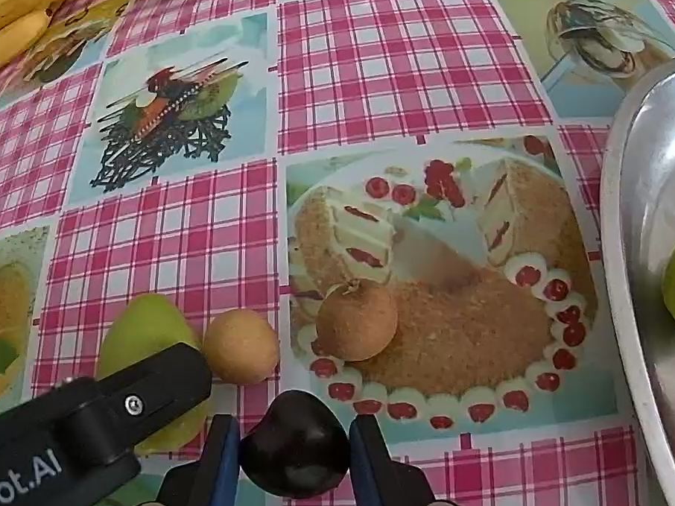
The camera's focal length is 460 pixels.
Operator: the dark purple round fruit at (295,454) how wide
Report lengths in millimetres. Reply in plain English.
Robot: Around 27 mm, I'd say.
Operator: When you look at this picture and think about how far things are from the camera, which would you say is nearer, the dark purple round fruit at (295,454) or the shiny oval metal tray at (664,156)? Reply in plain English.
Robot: It's the dark purple round fruit.
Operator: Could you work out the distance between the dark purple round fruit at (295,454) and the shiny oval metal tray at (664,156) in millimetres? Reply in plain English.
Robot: Looks like 181 mm.
